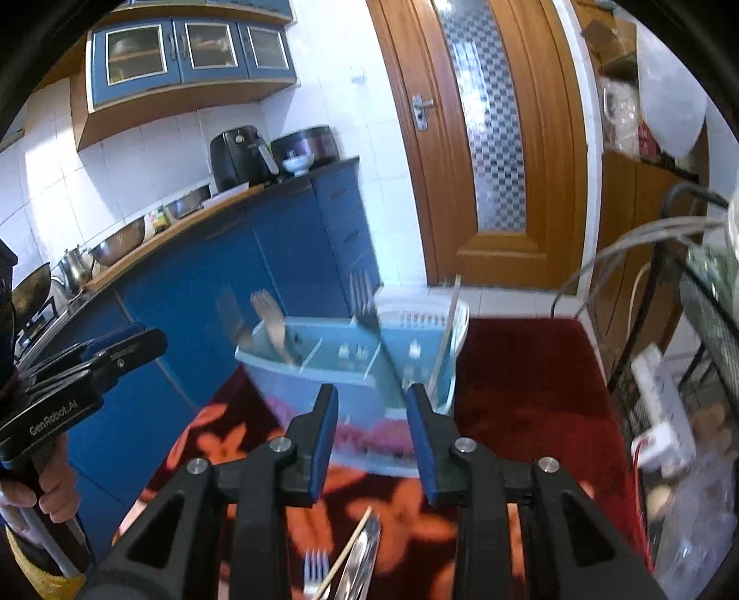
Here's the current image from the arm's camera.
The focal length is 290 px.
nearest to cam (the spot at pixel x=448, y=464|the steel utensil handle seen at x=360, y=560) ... the spot at pixel x=448, y=464
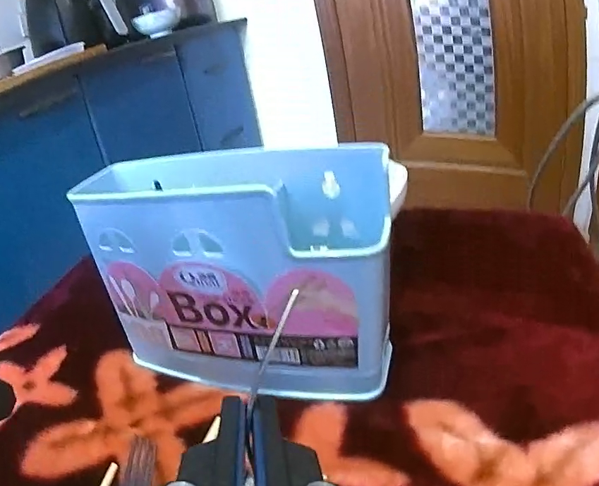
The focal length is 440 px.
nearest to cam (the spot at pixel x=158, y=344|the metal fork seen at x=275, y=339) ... the metal fork seen at x=275, y=339
